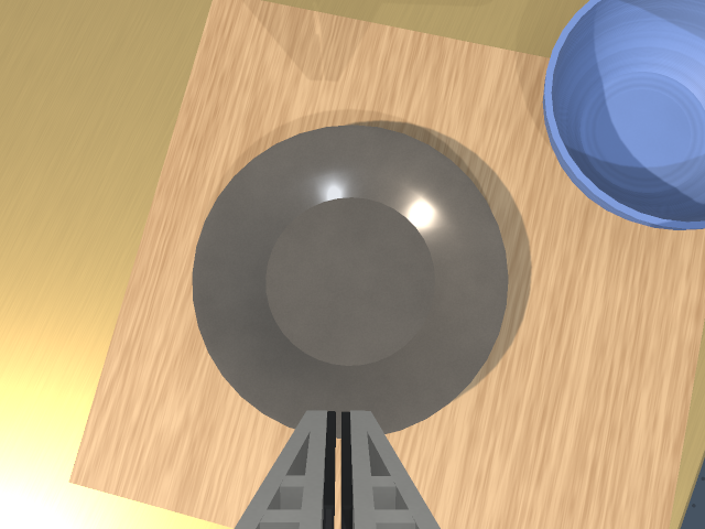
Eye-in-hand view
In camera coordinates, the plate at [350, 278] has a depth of 31.9 centimetres.
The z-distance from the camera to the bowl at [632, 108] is 32.5 centimetres.
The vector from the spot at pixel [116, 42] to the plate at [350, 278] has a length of 18.0 centimetres.
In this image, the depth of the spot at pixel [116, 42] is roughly 35.1 centimetres.
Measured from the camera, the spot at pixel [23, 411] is 32.2 centimetres away.
